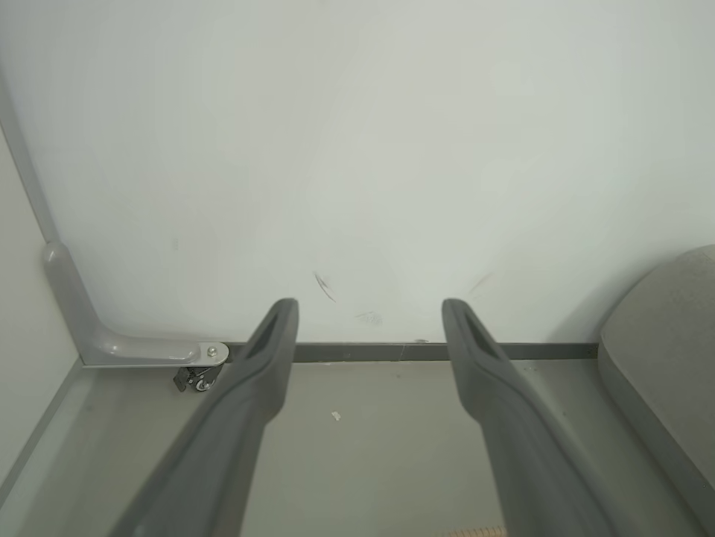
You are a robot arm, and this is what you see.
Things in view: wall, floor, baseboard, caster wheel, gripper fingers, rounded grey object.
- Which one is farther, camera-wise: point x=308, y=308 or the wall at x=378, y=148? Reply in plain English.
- I think point x=308, y=308.
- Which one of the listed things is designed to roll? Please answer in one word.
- Caster
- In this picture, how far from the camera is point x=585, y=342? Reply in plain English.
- The camera is 72.0 cm from point x=585, y=342.
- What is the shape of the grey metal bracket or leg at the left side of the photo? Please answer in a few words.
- A rounded L shape
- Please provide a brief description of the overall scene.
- The photo shows a pale, scuffed wall meeting a grey floor, with a dark strip running along the base of the wall. Two grey gripper fingers extend into the view from below, with nothing held between them. A grey metal frame is visible on the left, and part of a rounded grey object is visible on the right.
